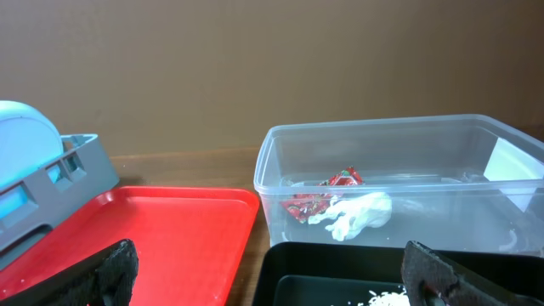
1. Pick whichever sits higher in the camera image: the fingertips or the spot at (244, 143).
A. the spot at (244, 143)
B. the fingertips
A. the spot at (244, 143)
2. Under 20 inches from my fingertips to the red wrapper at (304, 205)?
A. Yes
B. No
A. Yes
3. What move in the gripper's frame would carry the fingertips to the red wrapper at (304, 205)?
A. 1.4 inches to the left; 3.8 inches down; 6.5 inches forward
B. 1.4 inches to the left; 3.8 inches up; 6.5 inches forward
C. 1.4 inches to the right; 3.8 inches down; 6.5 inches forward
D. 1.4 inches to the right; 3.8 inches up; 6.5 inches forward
C. 1.4 inches to the right; 3.8 inches down; 6.5 inches forward
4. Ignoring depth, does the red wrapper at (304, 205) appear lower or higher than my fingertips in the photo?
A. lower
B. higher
B. higher
